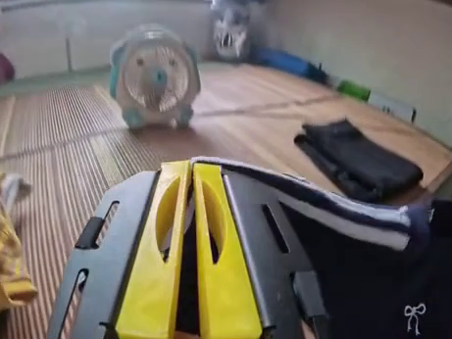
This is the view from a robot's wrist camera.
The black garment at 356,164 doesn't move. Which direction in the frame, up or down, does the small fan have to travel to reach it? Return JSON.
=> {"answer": "down"}
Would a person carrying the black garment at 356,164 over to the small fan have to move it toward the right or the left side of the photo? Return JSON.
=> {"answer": "left"}
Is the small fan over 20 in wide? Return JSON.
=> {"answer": false}
